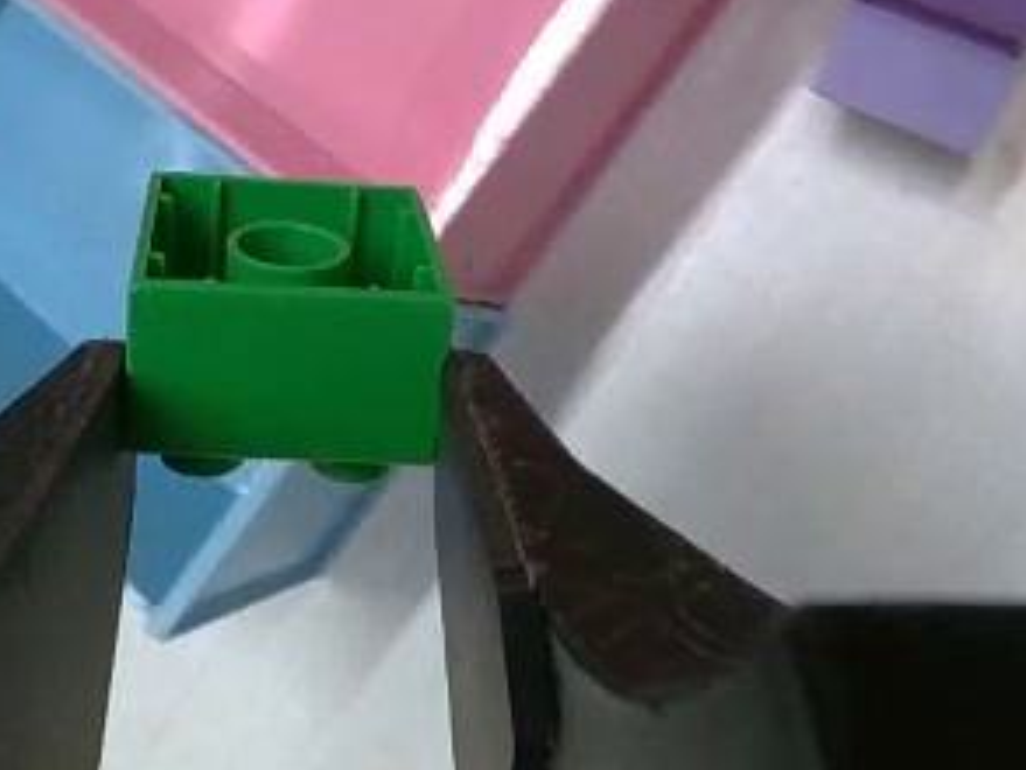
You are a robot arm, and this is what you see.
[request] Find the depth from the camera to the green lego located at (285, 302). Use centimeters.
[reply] 13.5 cm.
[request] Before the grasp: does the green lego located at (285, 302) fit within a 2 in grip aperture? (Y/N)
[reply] Y.
